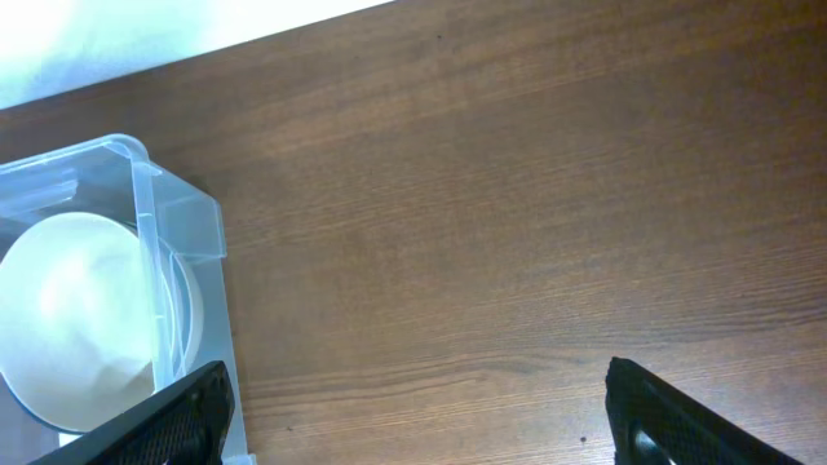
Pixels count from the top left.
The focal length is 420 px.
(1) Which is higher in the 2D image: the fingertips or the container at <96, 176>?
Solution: The container at <96, 176>.
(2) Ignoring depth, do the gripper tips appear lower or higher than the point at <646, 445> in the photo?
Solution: Higher.
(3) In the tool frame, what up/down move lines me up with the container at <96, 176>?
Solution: Down 4.1 centimeters.
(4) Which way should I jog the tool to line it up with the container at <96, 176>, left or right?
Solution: Left.
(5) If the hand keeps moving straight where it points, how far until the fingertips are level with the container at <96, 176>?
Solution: About 29.3 centimeters.
